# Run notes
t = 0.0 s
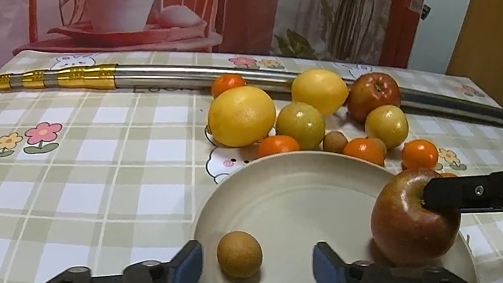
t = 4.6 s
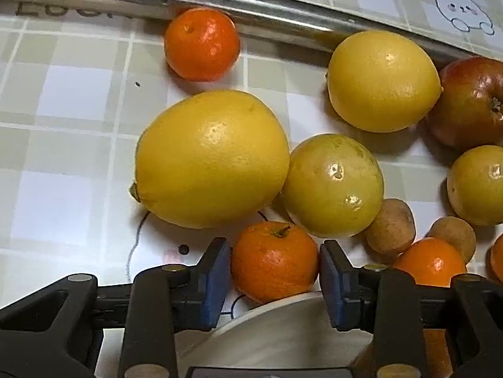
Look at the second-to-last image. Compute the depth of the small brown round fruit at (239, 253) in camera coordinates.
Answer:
18.6 cm.
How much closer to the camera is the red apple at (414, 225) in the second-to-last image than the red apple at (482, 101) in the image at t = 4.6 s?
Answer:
3.8 cm.
